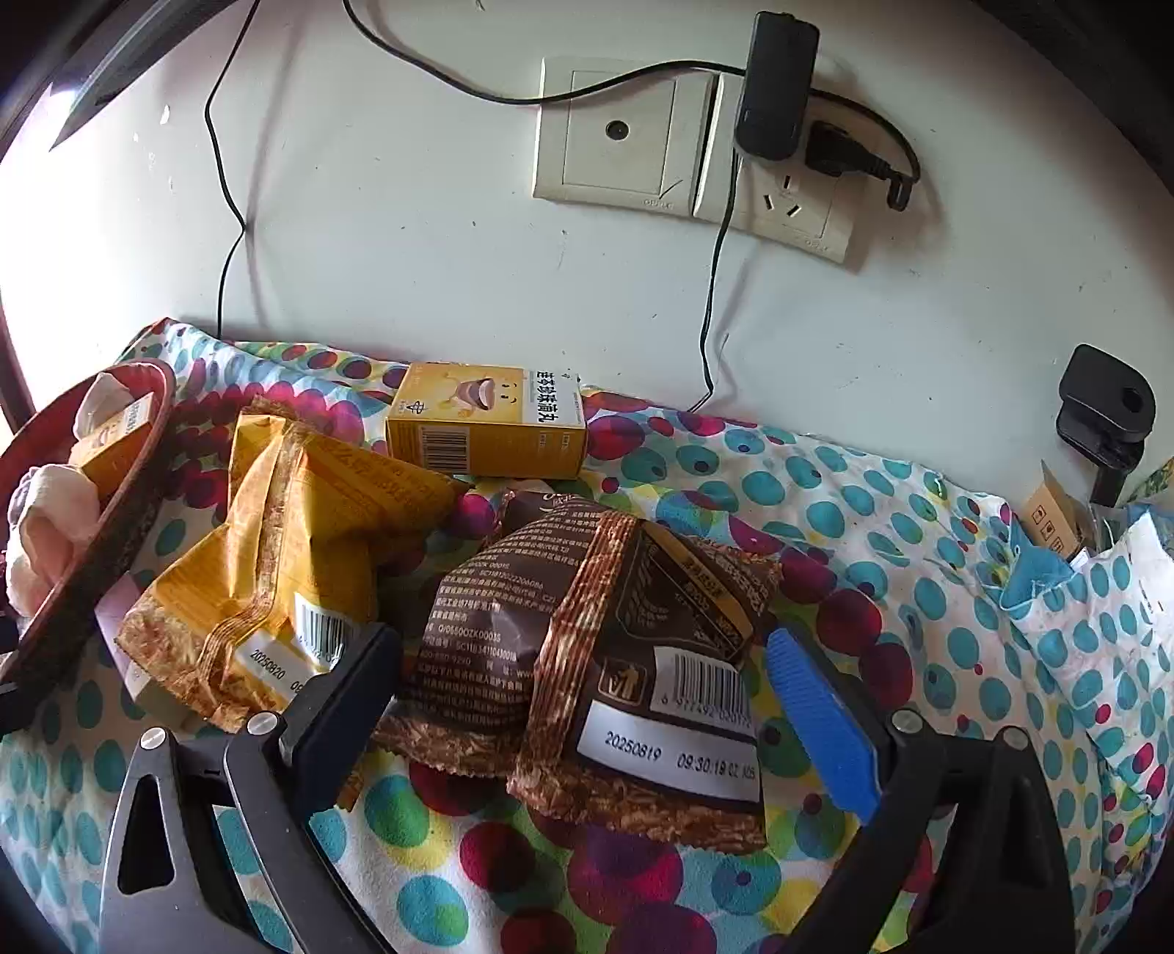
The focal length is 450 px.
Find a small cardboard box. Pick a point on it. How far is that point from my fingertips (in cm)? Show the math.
Where the fingertips would meet: pixel (590, 623), depth ≈ 12.9 cm
Small cardboard box: pixel (458, 419), depth ≈ 14.6 cm
Ahead = object depth − fingertip depth = 14.6 − 12.9 = 1.7 cm
Right of the fingertips ≈ -4.4 cm
Down from the fingertips ≈ -6.4 cm
Total distance = √(ahead² + right² + down²) = √(1.7² + (-4.4)² + (-6.4)²) = 8.0 cm
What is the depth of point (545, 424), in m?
0.153
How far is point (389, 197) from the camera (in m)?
0.165
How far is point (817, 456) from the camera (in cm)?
21.1
